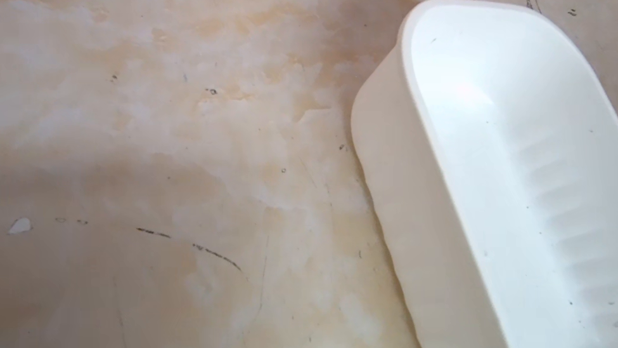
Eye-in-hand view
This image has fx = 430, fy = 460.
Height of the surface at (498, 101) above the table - 15 mm
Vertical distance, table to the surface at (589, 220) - 32 mm
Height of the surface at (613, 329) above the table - 19 mm
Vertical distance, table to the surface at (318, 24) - 0 mm
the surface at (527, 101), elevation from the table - 30 mm
